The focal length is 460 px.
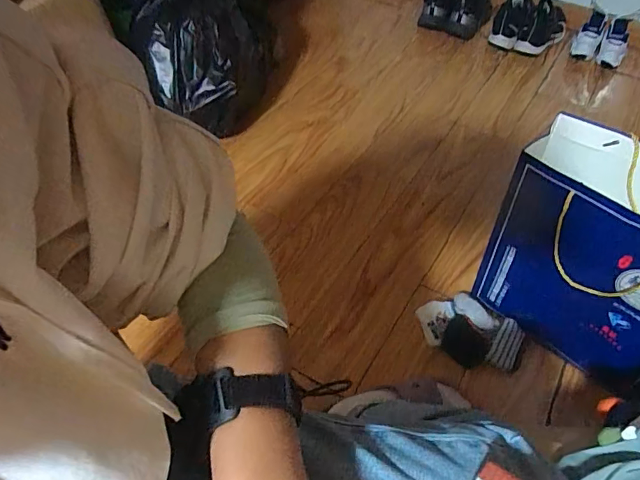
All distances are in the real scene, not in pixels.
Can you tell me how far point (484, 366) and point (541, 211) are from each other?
0.292 metres

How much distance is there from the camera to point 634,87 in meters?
1.293

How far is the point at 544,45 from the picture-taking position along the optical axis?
1317 mm

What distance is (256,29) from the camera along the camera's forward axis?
1165 millimetres

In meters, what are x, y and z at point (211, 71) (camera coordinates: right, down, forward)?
(-0.235, -0.377, 1.079)

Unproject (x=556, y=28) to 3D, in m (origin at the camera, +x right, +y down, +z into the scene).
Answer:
(0.717, -0.641, 1.314)

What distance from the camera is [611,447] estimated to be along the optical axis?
0.460 meters

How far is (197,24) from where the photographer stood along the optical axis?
1.048 m

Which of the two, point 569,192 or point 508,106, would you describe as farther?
point 508,106

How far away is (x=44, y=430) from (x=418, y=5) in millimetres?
1533

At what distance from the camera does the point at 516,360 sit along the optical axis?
29.23 inches

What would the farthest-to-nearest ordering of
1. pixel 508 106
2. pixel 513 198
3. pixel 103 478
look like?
pixel 508 106, pixel 513 198, pixel 103 478

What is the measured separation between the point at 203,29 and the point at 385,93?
0.522m

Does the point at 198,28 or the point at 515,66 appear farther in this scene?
the point at 515,66

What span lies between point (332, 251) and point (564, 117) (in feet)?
1.632

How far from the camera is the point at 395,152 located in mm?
1148

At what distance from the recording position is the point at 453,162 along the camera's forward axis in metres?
1.097

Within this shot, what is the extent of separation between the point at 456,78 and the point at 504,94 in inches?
5.60

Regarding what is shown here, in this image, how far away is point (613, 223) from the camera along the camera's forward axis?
1.756ft

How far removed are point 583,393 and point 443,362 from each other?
0.789ft

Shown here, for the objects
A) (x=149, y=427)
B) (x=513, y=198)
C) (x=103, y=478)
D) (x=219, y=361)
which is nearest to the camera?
(x=103, y=478)

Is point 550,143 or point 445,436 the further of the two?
point 550,143

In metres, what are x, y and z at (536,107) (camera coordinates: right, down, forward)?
(0.604, -0.369, 1.208)
